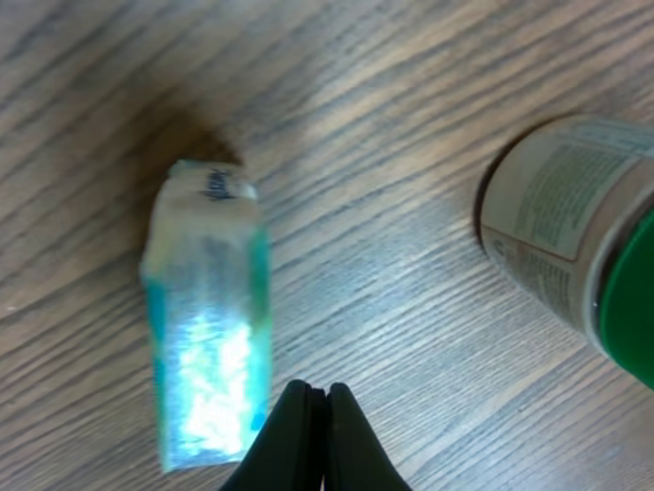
Input: How much farther than the spot at (383, 34) is the spot at (616, 426) from the camera? Measure in m. Leave out the unit.
Output: 0.112
Input: Check whether the distance from the camera to the spot at (213, 169) is below 0.06 m. Answer yes or no.
Output: no
Input: What distance is there between the spot at (160, 303) and the spot at (616, 426)? Measure in m. Leave out the unit.
Output: 0.262
